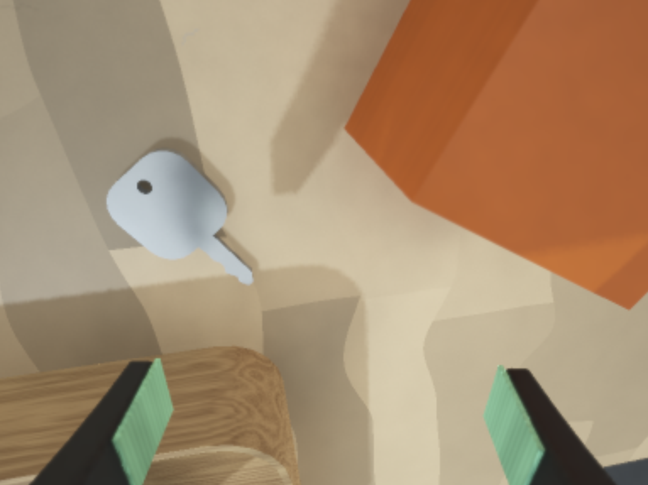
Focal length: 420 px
[request] What is the depth value of pixel <410, 326> (mm)?
[reply] Approximately 153 millimeters
[request] Please give distance of the key located at <175, 210> from the block located at <572, 105>. Report lengths in mm.
[reply] Approximately 96 millimeters
[request] How much more depth does pixel <543, 372> have than the key located at <175, 210> (mm)?
[reply] Approximately 56 millimeters
[request] Find the distance between pixel <305, 365> and pixel <543, 372>. Report lengths in mm.
[reply] Approximately 103 millimeters
[request] Which sits further from the lens, the tray located at <48, 411> or the block located at <572, 105>?
[reply] The tray
